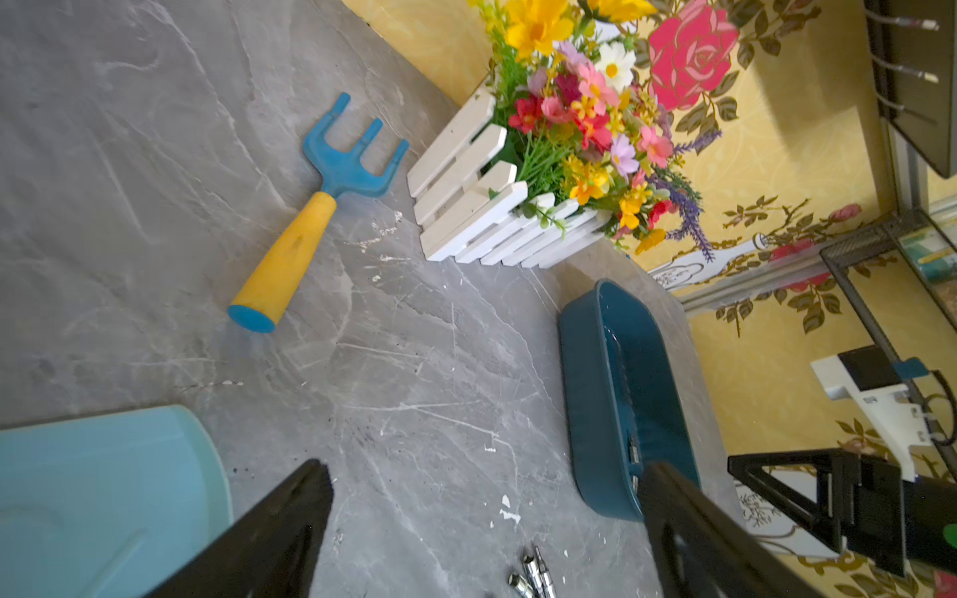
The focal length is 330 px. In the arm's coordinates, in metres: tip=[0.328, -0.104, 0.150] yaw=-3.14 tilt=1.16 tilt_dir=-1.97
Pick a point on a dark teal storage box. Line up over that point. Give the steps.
Dark teal storage box: at (646, 418)
Going straight down, the gripper lands at: (311, 492)
Gap right in the picture: about 0.390 m
Gap up in the picture: about 0.083 m
Picture right, in the arm's axes = (cos(yaw), sin(yaw)) = (cos(-3.14), sin(-3.14)) = (-1.000, -0.002)
Picture up, in the arm's axes = (-sin(yaw), cos(yaw)) = (0.002, -1.000)
Move = gap right * picture right + gap up * picture up = 0.390 * (-1.000, -0.002) + 0.083 * (0.002, -1.000) = (-0.390, -0.084) m
Goal = tip + move = (0.328, -0.104) + (-0.390, -0.084) = (-0.062, -0.188) m
Length of the move = sqrt((-0.390)^2 + (-0.084)^2) = 0.399 m
Lined up already (within 0.02 m)? 0.399 >= 0.02, so no
